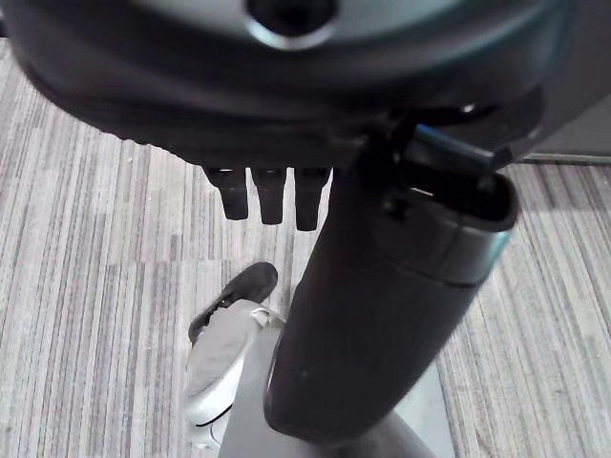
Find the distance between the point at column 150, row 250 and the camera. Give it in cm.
approx. 59.8 cm

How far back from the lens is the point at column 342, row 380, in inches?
approx. 3.0 in

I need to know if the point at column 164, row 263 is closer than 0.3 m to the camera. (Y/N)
N

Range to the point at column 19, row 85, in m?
approx. 0.663 m

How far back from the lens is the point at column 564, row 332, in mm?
approx. 707 mm

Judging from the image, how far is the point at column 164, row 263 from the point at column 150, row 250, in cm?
approx. 4.2 cm

